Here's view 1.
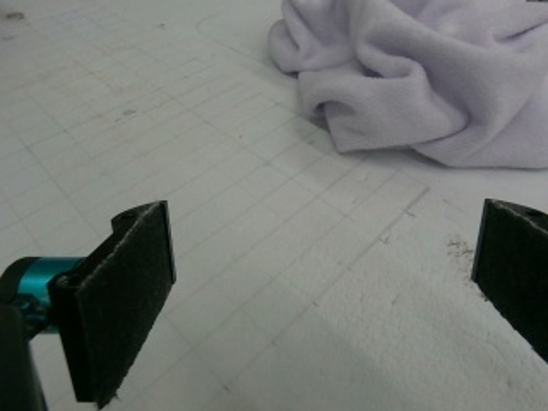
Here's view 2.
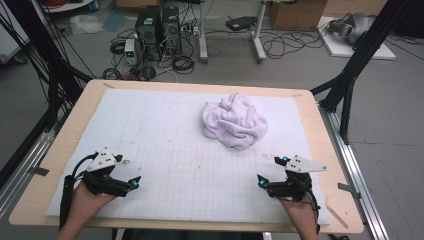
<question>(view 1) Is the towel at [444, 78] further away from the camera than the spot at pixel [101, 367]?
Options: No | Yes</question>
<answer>Yes</answer>
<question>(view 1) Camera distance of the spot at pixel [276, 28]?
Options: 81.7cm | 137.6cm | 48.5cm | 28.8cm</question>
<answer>28.8cm</answer>
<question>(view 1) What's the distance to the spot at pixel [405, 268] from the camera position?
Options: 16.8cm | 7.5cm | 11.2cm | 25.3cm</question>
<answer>16.8cm</answer>
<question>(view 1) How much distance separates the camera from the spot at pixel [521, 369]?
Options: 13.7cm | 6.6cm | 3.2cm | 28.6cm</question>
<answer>13.7cm</answer>
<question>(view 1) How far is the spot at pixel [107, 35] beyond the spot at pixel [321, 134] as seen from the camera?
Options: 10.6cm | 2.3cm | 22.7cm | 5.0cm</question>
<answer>10.6cm</answer>
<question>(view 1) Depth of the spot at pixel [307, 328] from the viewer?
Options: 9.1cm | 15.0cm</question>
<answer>15.0cm</answer>
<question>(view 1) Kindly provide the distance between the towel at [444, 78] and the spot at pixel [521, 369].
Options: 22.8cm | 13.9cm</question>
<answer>13.9cm</answer>
